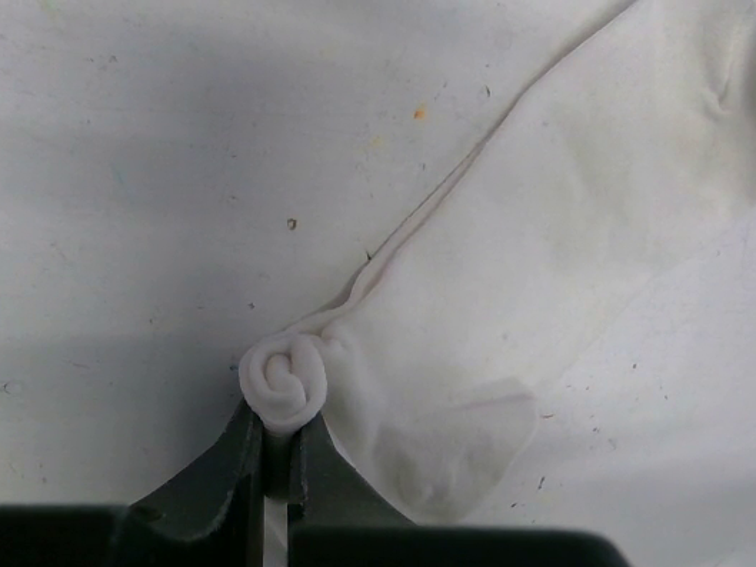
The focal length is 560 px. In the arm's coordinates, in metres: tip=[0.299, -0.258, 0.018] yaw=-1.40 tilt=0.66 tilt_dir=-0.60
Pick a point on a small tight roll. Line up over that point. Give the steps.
Small tight roll: at (285, 377)
Spot straight below the gripper: (269, 396)
Error right in the picture ≈ -0.001 m
Error up in the picture ≈ 0.012 m
Picture right, in the arm's axes = (cos(yaw), sin(yaw)) = (cos(-1.40), sin(-1.40)) = (0.170, -0.985)
Picture up, in the arm's axes = (-sin(yaw), cos(yaw)) = (0.985, 0.170)
Move = error right · picture right + error up · picture up = -0.001 · (0.170, -0.985) + 0.012 · (0.985, 0.170) = (0.012, 0.003) m
Goal = tip + move = (0.299, -0.258) + (0.012, 0.003) = (0.311, -0.255) m
Distance to move = √(0.012² + 0.003²) = 0.012 m
Lined up already (within 0.02 m)? 0.012 < 0.02, so yes
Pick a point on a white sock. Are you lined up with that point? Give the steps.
White sock: at (525, 316)
Spot straight below the gripper: (269, 396)
Error right in the picture ≈ 0.092 m
Error up in the picture ≈ 0.010 m
Picture right, in the arm's axes = (cos(yaw), sin(yaw)) = (cos(-1.40), sin(-1.40)) = (0.170, -0.985)
Picture up, in the arm's axes = (-sin(yaw), cos(yaw)) = (0.985, 0.170)
Move = error right · picture right + error up · picture up = 0.092 · (0.170, -0.985) + 0.010 · (0.985, 0.170) = (0.025, -0.089) m
Goal = tip + move = (0.299, -0.258) + (0.025, -0.089) = (0.324, -0.347) m
Distance to move = √(0.025² + (-0.089)²) = 0.092 m
Lined up (within 0.02 m)? 0.092 ≥ 0.02, so no
